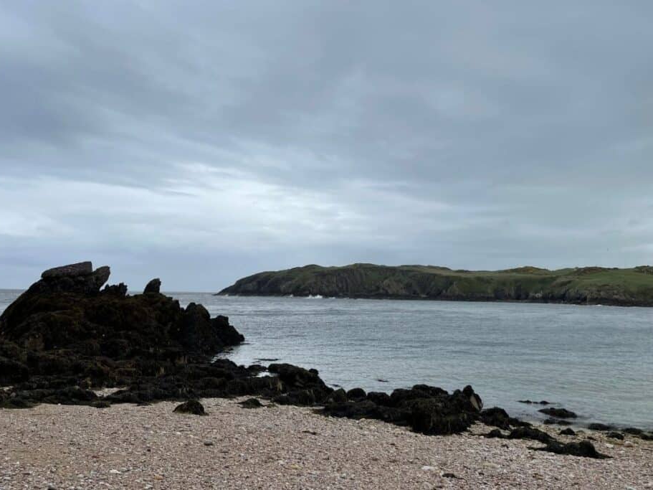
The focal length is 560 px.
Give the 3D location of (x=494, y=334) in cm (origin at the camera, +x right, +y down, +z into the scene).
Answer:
(1894, 1015, 6263)

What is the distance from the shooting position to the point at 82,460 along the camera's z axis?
11.3m

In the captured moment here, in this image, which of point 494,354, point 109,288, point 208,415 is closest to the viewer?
point 208,415

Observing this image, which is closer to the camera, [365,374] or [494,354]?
[365,374]

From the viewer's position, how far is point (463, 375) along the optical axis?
33337 mm

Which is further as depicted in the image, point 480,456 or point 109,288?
point 109,288

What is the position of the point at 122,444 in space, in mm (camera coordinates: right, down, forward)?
(-4756, 4651, 13103)

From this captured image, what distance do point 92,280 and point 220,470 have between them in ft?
143

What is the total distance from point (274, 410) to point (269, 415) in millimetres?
1093

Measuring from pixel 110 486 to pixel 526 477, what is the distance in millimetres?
8447

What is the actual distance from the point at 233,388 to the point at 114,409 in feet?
21.5

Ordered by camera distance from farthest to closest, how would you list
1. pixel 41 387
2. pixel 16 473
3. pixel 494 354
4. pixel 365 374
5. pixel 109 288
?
1. pixel 109 288
2. pixel 494 354
3. pixel 365 374
4. pixel 41 387
5. pixel 16 473

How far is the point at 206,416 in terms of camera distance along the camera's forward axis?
18.3m

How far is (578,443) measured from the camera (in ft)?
53.9

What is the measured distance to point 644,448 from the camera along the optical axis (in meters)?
17.2

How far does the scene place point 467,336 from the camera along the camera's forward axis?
60883 millimetres

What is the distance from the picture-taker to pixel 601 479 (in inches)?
490

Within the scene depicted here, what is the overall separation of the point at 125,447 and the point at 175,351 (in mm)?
24446

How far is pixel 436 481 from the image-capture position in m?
11.4

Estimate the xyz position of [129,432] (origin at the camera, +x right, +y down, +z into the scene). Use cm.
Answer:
(-514, 491, 1467)

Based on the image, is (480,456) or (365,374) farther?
(365,374)

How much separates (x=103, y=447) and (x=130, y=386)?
1187cm

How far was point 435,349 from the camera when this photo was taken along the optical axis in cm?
4698
